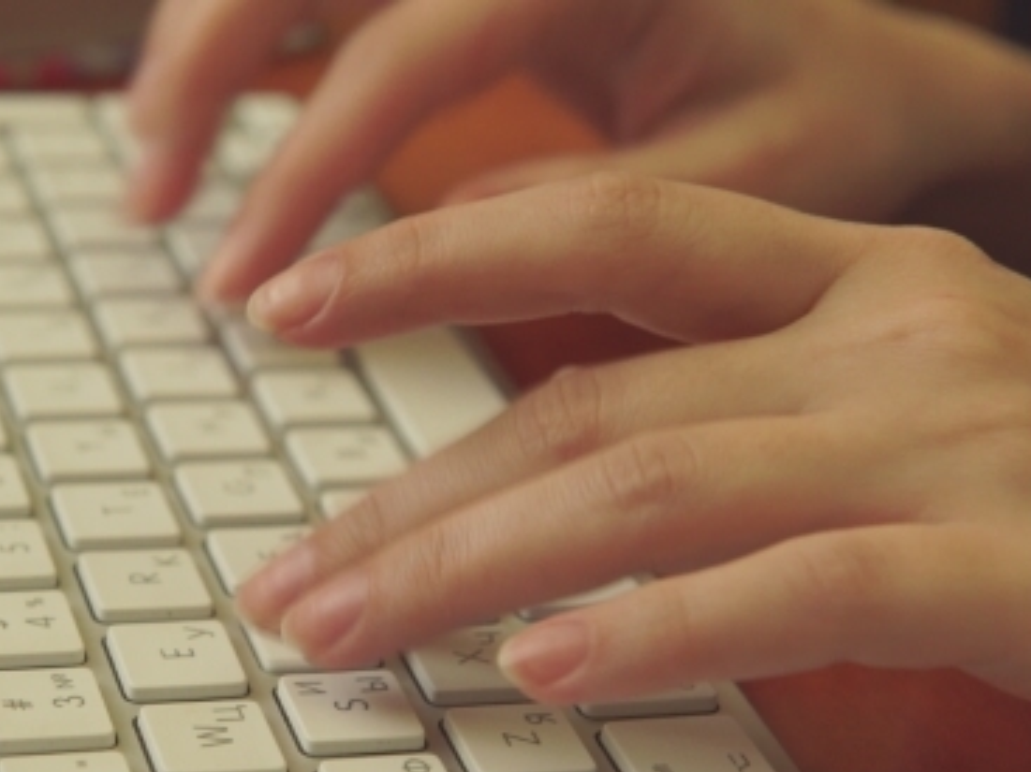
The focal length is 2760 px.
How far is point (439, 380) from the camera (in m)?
0.302
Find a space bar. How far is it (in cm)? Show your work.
Position in the image: (431, 386)
Edge pixels: (360, 346), (487, 419)
Size in the image = √((487 − 360)² + (419 − 346)²) = 146 px
Real size ≈ 1.6 cm
Depth = focal length × real size / size in the image = 2760 × 1.6 / 146 = 30.2 cm
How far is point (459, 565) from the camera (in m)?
0.248
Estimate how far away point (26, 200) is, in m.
0.344
